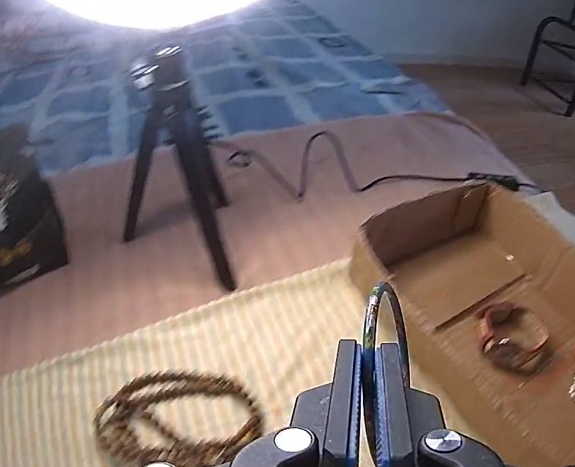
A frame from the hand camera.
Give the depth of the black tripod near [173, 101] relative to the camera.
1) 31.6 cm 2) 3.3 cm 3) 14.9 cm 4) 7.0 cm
1
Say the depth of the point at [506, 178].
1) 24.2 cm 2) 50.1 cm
2
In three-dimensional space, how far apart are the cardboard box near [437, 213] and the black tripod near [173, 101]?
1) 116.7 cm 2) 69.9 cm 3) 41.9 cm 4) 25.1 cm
4
